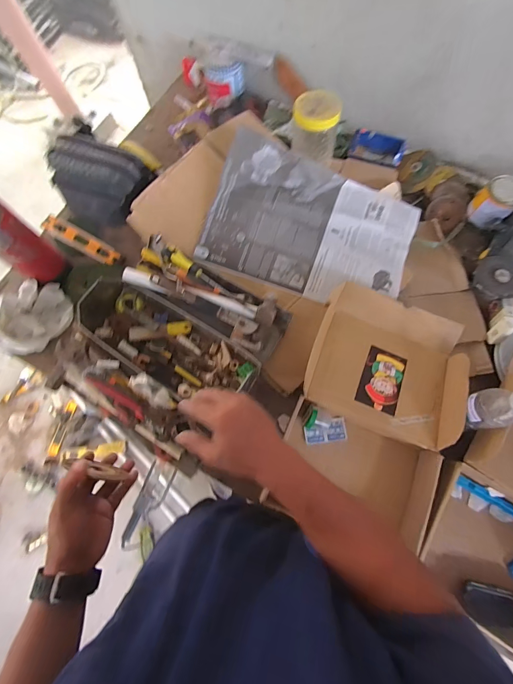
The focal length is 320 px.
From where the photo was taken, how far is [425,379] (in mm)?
639

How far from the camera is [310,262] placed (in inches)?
27.28

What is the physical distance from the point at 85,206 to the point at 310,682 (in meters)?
0.904

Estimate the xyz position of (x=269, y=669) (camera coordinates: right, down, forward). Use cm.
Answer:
(1.0, 23.3, 23.6)

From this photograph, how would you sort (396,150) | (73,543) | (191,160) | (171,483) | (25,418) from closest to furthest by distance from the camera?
(73,543) → (191,160) → (396,150) → (171,483) → (25,418)

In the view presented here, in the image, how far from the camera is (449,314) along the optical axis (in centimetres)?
69.3

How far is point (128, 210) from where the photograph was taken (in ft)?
2.540

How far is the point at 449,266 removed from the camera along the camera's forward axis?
726 mm

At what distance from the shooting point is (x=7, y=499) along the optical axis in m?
1.562

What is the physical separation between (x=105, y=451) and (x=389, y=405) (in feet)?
4.236

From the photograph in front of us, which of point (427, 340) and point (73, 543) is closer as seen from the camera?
point (73, 543)

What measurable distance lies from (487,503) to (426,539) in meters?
0.174

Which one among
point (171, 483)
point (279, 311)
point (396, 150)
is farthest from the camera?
point (171, 483)

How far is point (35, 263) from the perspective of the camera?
700 millimetres

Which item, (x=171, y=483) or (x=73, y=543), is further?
(x=171, y=483)

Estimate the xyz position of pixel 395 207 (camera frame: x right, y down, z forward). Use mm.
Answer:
(327, -317, 729)

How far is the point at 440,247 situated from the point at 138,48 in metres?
1.103

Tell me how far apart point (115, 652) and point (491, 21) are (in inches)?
44.39

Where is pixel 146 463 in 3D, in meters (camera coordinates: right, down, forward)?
(-0.486, 0.531, 1.431)

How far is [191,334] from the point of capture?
2.326 feet

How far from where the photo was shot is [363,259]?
2.280ft

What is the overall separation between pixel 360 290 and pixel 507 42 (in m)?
0.581
